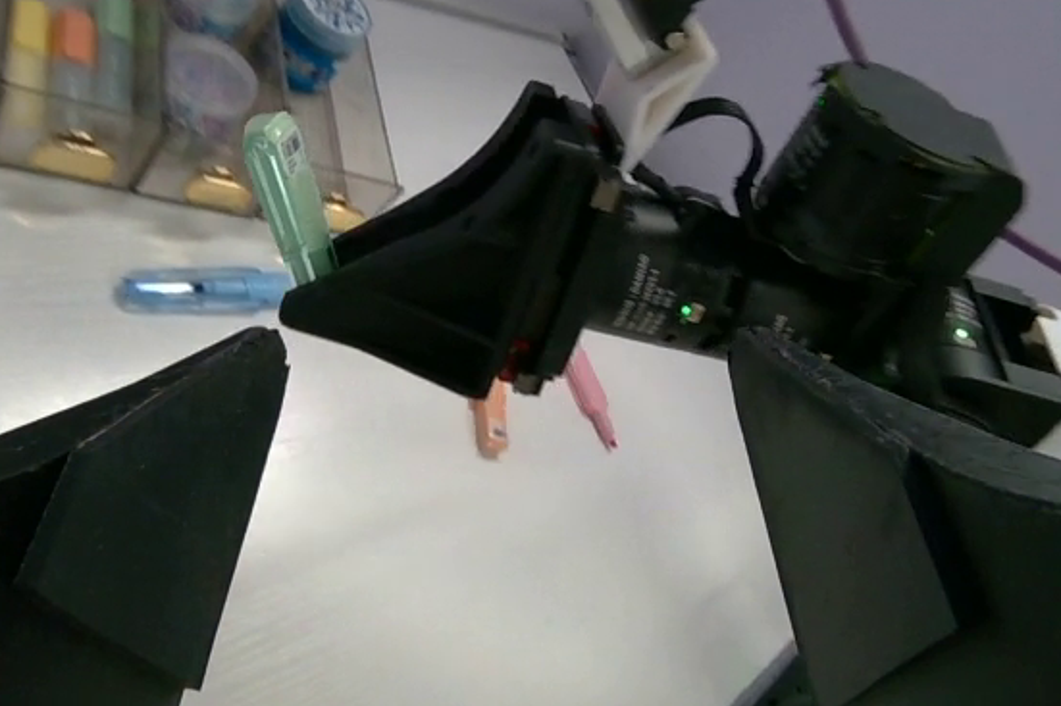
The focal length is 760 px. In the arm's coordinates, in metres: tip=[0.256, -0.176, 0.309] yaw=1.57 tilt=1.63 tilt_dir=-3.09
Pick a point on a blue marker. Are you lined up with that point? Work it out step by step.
Blue marker: pixel (207, 291)
Where the gripper would land if lowered straight down: (78, 673)
Error right in the picture ~ -0.011 m, ignoring height (the point only appears right of the landing spot because of the viewpoint)
Error up in the picture ~ 0.201 m
Picture right, in the arm's axes = (cos(yaw), sin(yaw)) = (cos(1.57), sin(1.57)) = (0.001, 1.000)
Picture up, in the arm's axes = (-sin(yaw), cos(yaw)) = (-1.000, 0.001)
Move = error right * picture right + error up * picture up = -0.011 * (0.001, 1.000) + 0.201 * (-1.000, 0.001) = (-0.201, -0.011) m
New position = tip + move = (0.256, -0.176) + (-0.201, -0.011) = (0.055, -0.187) m
Length of the move = sqrt((-0.201)**2 + (-0.011)**2) = 0.201 m
Lined up (within 0.02 m)? 0.201 >= 0.02, so no
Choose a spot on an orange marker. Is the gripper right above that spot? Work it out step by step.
Orange marker: pixel (497, 416)
Where the gripper would land if lowered straight down: (78, 673)
Error right in the picture ~ 0.205 m
Error up in the picture ~ 0.201 m
Picture right, in the arm's axes = (cos(yaw), sin(yaw)) = (cos(1.57), sin(1.57)) = (0.001, 1.000)
Picture up, in the arm's axes = (-sin(yaw), cos(yaw)) = (-1.000, 0.001)
Move = error right * picture right + error up * picture up = 0.205 * (0.001, 1.000) + 0.201 * (-1.000, 0.001) = (-0.201, 0.205) m
New position = tip + move = (0.256, -0.176) + (-0.201, 0.205) = (0.055, 0.029) m
Length of the move = sqrt((-0.201)**2 + 0.205**2) = 0.287 m
Lined up (within 0.02 m)? 0.287 >= 0.02, so no
